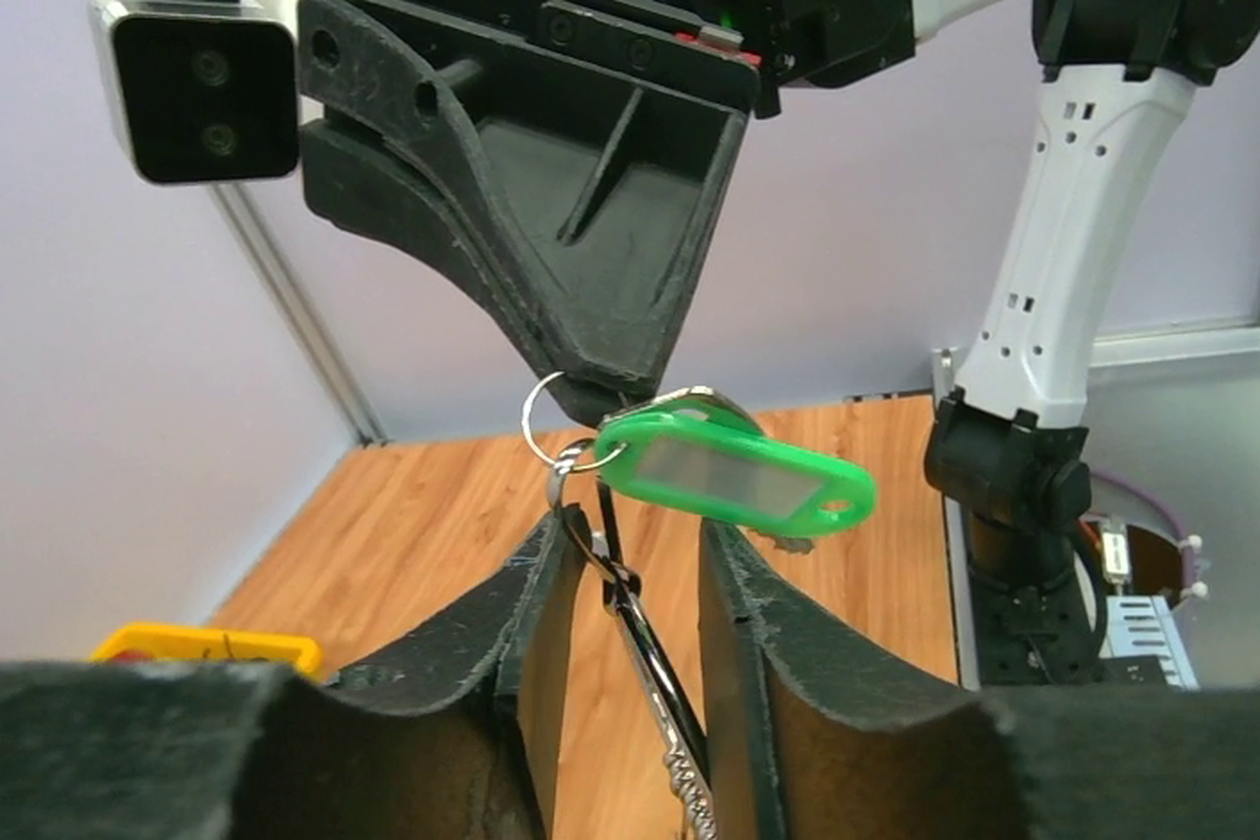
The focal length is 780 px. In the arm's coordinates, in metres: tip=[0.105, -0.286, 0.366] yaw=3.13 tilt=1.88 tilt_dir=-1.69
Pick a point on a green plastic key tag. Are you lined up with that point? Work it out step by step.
Green plastic key tag: pixel (731, 474)
Going straight down, the gripper lands at: (635, 526)
Gap right in the picture ≈ 0.022 m
Gap up in the picture ≈ -0.017 m (as if seen from straight overhead; perspective puts the point's pixel above the landing spot)
Picture right, in the arm's axes = (cos(yaw), sin(yaw)) = (cos(3.13), sin(3.13)) = (-1.000, 0.012)
Picture up, in the arm's axes = (-sin(yaw), cos(yaw)) = (-0.012, -1.000)
Move = gap right × picture right + gap up × picture up = 0.022 × (-1.000, 0.012) + (-0.017) × (-0.012, -1.000) = (-0.022, 0.017) m
Goal = tip + move = (0.105, -0.286) + (-0.022, 0.017) = (0.083, -0.269) m
Length of the move = √((-0.022)² + 0.017²) = 0.028 m
Lined up (within 0.02 m)? 0.028 ≥ 0.02, so no
